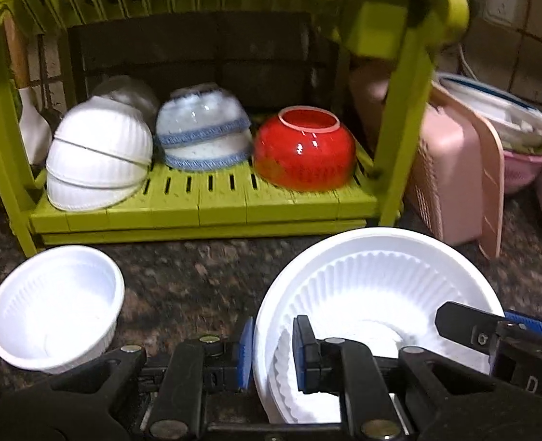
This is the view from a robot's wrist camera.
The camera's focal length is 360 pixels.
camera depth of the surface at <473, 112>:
290 mm
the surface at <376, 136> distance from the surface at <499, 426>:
439 mm
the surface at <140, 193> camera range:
371 mm
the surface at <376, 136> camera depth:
452 mm
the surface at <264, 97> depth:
583 mm
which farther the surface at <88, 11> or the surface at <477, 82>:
the surface at <477, 82>
